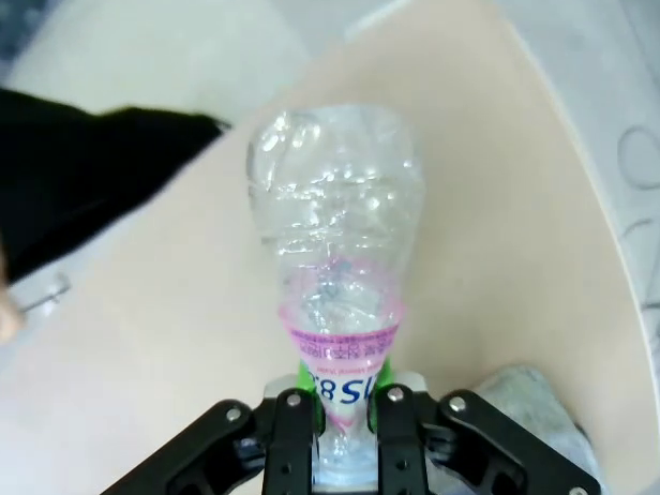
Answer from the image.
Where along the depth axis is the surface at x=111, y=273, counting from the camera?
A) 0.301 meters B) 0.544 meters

A

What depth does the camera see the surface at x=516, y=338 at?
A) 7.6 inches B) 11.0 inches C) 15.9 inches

B

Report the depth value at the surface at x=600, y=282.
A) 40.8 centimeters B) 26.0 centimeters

B

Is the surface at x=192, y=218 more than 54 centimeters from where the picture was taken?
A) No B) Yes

A

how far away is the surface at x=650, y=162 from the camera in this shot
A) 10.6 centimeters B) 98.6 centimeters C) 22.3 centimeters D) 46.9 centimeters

B

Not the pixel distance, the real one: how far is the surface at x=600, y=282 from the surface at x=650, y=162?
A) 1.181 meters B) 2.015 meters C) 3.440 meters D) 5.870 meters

A

